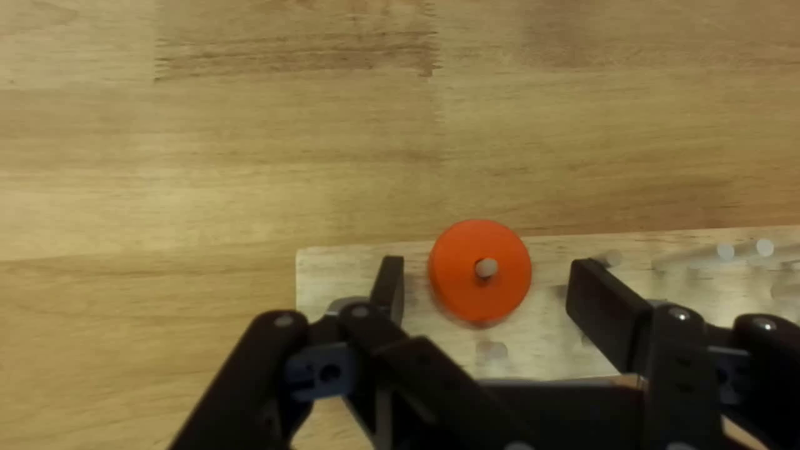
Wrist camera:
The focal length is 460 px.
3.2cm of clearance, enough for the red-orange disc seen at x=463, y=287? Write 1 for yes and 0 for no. 0
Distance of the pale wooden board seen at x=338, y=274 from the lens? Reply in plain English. It's roughly 19.9cm from the lens.
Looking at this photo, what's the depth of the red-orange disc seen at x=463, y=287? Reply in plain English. It's 18.6cm away.
